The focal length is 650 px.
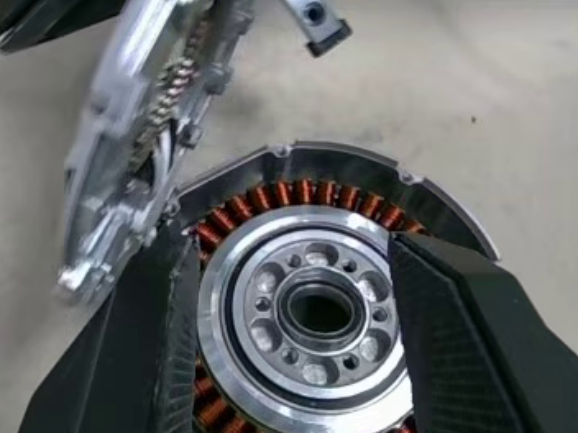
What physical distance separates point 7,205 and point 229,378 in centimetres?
8.7

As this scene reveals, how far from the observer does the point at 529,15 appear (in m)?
0.249

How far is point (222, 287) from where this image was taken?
159 millimetres

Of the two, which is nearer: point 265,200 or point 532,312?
point 532,312

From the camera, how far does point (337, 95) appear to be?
0.220 meters

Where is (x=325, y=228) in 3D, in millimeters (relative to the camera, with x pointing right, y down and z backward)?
(9, 3, -171)

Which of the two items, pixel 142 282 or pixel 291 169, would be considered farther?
pixel 291 169

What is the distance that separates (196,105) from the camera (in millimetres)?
149

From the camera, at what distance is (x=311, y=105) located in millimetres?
216

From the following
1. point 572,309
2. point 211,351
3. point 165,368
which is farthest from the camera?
point 572,309

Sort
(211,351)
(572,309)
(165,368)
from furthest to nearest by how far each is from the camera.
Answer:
(572,309) → (211,351) → (165,368)

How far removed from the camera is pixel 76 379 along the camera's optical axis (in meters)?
0.067

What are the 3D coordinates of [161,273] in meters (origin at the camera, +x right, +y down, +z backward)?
(-0.017, 0.007, -0.085)

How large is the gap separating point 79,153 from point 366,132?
0.129m

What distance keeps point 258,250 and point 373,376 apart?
0.041m

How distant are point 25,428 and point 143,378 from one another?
0.50 inches

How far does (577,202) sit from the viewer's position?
0.210 m

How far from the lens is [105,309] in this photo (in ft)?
0.248

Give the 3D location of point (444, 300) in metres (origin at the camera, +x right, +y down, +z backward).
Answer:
(0.018, 0.010, -0.081)

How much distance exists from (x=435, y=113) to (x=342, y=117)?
1.25 inches

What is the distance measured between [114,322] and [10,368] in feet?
0.355

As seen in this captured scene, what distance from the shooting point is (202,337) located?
0.501 ft
